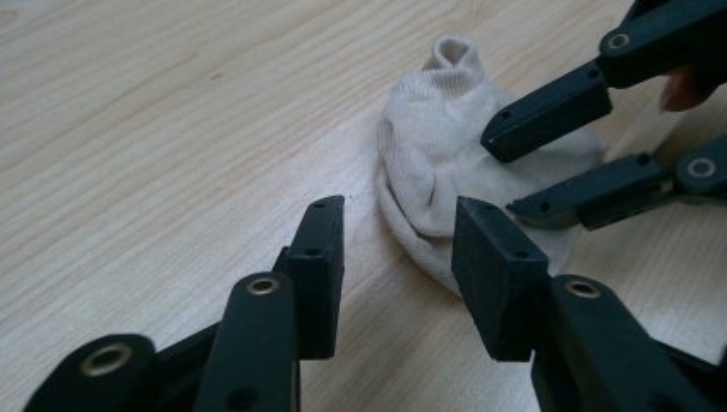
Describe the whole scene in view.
A pale, off-white sock lies bunched on a light wood-grain surface. Black gripper jaws reach in from the bottom edge, and another pair of black gripper fingers comes in from the right over the fabric. A bit of a person's finger shows near the right edge.

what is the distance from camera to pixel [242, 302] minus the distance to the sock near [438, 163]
-6.0 cm

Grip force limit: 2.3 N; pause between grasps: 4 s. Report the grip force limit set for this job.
2.3 N

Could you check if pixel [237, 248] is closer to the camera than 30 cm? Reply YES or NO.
YES

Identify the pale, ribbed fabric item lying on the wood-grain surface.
It is a sock.

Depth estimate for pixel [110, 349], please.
5.7 cm

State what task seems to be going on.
Two grippers appear to be handling a sock, perhaps to fold or straighten it.

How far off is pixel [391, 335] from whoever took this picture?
11.8 cm

